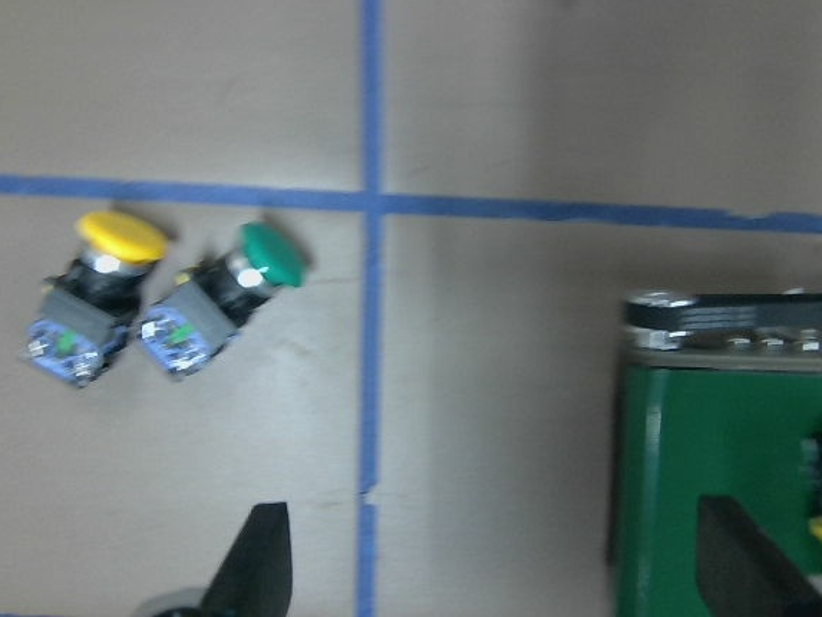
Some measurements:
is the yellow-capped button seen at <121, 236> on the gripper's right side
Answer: No
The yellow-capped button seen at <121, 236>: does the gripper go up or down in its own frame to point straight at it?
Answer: Up
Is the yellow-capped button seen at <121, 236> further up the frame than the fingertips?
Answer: Yes
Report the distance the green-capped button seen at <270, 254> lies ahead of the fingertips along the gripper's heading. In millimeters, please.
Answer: 168 mm
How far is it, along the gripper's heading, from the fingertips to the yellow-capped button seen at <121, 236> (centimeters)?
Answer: 17.0 cm
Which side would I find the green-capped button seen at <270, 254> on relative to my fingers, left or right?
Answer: Left
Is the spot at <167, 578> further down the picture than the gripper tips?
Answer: Yes
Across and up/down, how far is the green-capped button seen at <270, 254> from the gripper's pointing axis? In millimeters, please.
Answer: Left: 93 mm, up: 50 mm
